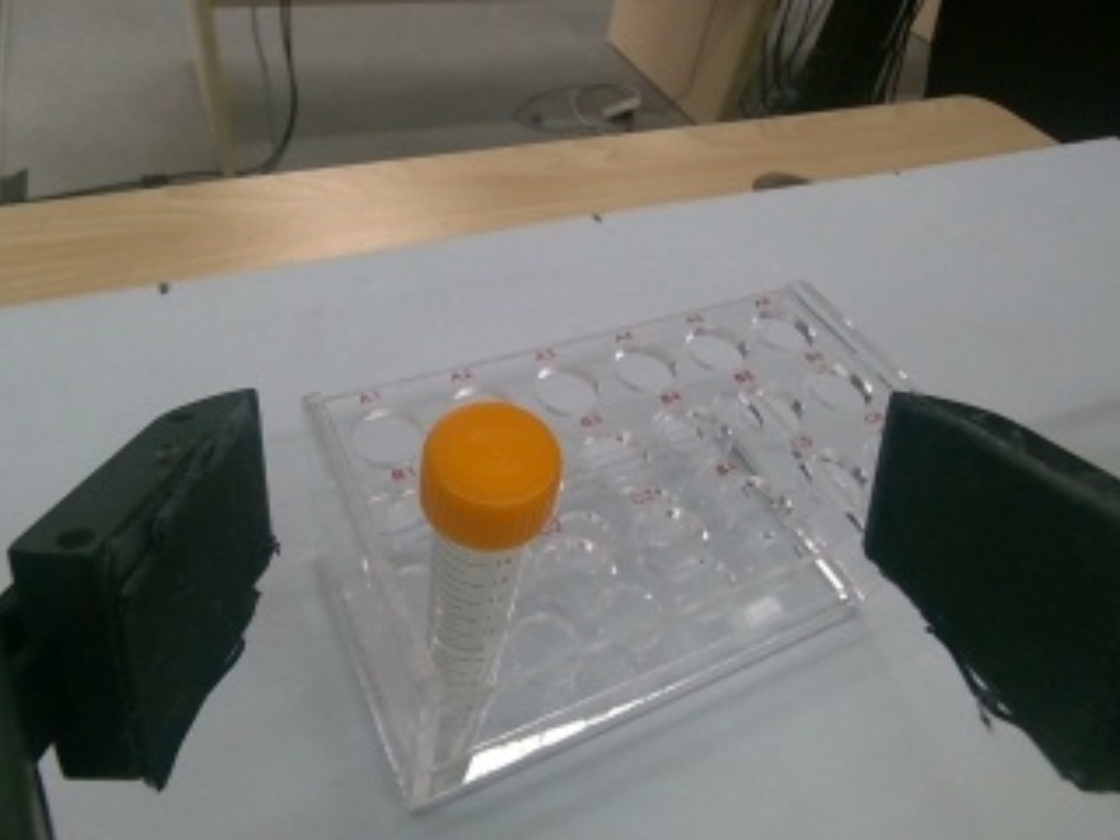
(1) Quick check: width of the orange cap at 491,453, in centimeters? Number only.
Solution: 2.0
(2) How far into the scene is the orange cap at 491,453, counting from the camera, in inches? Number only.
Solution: 4.4
